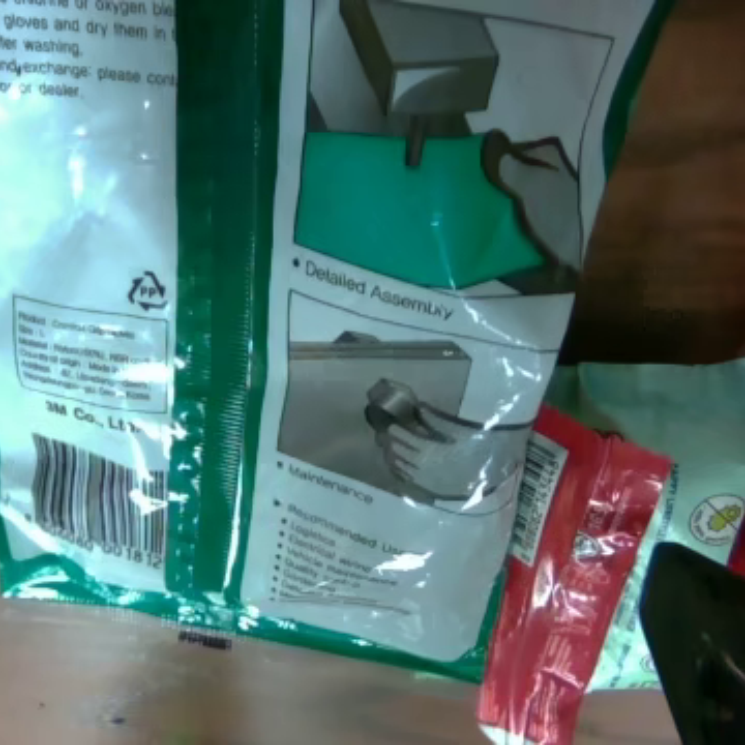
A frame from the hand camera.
### For a viewer looking at a mirror reflection of this photo, which item sits on the left-hand side, the packet near (696, 412) or the barcode near (549, 456)?
1: the barcode 2: the packet
2

### Starting at the barcode near (549, 456) in the picture, which direction, right or left, leads horizontally to the packet near (696, 412)?
1: right 2: left
1

